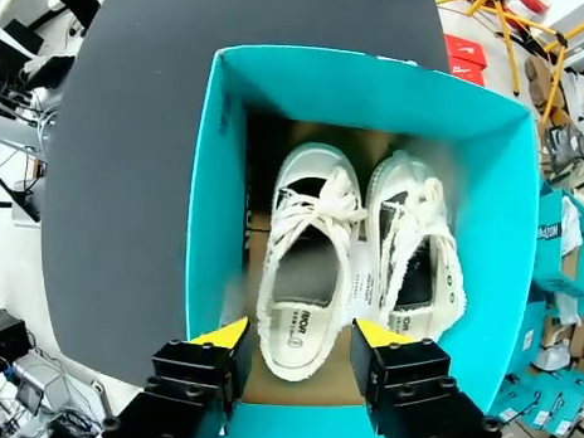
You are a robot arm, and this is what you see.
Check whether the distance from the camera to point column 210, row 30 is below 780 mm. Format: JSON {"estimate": true}
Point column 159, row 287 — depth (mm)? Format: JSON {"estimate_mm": 317}
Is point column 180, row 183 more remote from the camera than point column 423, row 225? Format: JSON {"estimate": true}
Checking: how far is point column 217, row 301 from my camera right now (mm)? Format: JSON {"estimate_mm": 211}
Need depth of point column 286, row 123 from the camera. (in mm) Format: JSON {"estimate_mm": 310}
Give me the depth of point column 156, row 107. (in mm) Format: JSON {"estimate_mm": 317}
